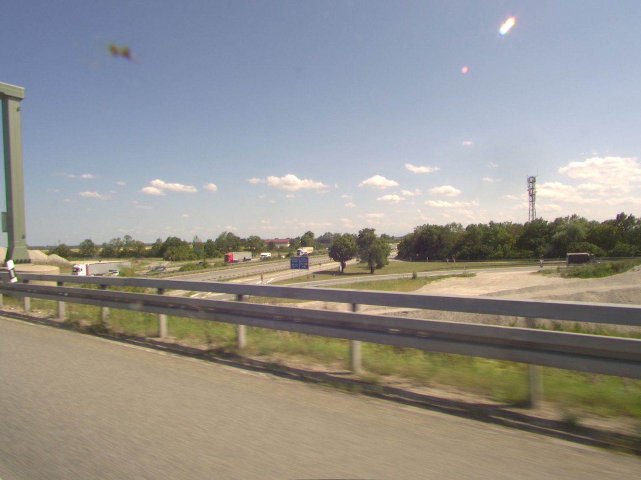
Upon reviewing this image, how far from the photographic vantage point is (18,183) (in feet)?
50.2

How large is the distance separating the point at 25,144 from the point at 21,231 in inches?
122

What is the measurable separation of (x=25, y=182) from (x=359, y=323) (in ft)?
94.3

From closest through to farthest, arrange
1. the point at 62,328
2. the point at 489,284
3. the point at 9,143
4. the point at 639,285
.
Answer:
the point at 62,328, the point at 9,143, the point at 639,285, the point at 489,284

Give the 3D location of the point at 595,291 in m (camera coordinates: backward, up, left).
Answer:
(-29.63, -3.86, -21.27)

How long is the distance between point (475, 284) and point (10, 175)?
7726 cm

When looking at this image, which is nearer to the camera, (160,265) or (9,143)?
(160,265)

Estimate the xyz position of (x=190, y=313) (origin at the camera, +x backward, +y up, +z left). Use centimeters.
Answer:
(-612, -108, 199)

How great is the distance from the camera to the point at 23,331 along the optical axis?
24.6 feet

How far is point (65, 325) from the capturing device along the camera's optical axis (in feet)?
26.5

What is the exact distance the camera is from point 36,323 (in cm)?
855

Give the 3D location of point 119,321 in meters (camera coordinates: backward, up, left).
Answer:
(-8.12, -1.61, 4.07)

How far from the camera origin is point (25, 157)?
1491cm

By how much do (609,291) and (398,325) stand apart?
650 inches

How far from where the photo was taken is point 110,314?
915cm

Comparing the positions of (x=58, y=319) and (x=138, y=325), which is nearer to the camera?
(x=138, y=325)

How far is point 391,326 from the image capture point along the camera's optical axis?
35.1 meters

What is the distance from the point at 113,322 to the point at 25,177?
1002 cm

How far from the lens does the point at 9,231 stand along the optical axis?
15.4 m

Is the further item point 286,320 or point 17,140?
point 286,320

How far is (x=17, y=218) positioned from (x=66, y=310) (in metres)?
7.81

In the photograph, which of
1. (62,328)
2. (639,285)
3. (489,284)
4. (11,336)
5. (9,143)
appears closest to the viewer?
(11,336)

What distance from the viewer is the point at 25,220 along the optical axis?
1547cm
